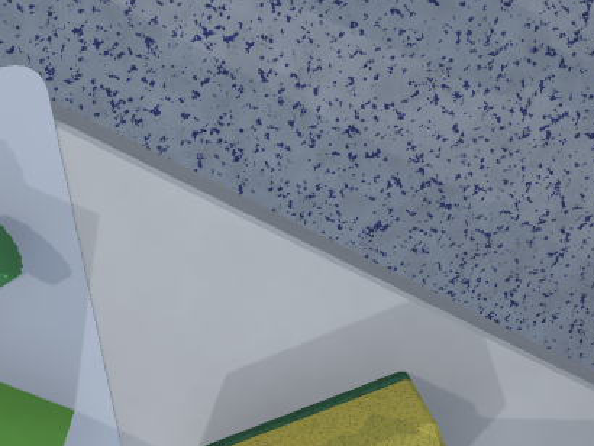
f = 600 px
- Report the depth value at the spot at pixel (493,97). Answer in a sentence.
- The camera sees the spot at pixel (493,97) at a depth of 1089 mm.
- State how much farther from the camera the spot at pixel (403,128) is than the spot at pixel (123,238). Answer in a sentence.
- The spot at pixel (403,128) is more remote from the camera than the spot at pixel (123,238) by 841 mm.
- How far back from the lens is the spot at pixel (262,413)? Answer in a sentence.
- The distance from the camera to the spot at pixel (262,413) comes out to 279 mm.
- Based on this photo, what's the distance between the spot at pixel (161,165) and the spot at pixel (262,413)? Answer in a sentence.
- The spot at pixel (161,165) and the spot at pixel (262,413) sit about 125 mm from each other.
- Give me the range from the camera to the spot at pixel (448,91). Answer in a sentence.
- The spot at pixel (448,91) has a depth from the camera of 1074 mm.
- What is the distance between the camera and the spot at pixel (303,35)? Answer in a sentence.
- In camera coordinates, the spot at pixel (303,35) has a depth of 1005 mm.
